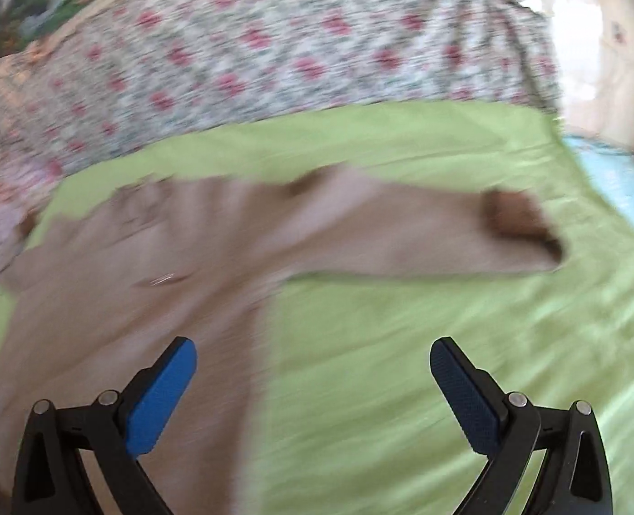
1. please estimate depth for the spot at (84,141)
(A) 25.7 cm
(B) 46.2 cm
B
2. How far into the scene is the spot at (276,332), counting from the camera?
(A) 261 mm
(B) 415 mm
A
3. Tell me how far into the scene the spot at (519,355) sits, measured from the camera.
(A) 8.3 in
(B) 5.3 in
A
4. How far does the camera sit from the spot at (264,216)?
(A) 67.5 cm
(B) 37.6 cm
B
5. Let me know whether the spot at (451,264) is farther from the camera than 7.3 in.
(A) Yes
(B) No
A
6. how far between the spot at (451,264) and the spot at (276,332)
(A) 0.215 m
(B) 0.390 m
A
